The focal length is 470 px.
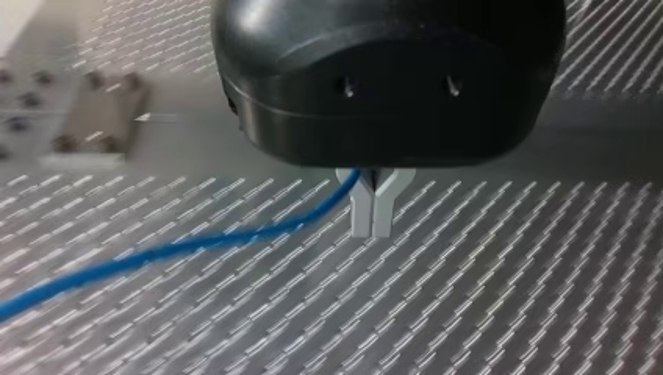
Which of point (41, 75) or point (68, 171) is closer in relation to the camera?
point (68, 171)

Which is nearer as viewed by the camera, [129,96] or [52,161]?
[52,161]

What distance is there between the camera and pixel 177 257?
11.17 inches

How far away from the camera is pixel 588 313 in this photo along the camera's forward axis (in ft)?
0.948

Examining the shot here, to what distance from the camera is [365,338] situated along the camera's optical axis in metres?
0.261

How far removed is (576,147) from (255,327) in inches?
12.08

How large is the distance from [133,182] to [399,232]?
18.2 centimetres

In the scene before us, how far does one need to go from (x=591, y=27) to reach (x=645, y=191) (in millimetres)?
283

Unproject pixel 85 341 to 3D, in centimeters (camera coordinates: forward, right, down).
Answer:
(24.3, -12.8, 7.1)

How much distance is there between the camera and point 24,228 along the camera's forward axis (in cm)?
28.6

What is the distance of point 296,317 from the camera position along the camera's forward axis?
265 mm

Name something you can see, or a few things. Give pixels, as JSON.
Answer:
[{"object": "thin blue cable", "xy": [196, 246]}]

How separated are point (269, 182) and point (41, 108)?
7.40 inches

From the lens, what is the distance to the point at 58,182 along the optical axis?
31.4cm

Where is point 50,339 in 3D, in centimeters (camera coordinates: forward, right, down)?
(24.2, -14.5, 7.0)

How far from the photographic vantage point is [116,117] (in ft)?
1.176

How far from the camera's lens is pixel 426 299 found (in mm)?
283

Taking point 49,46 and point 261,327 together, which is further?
point 49,46
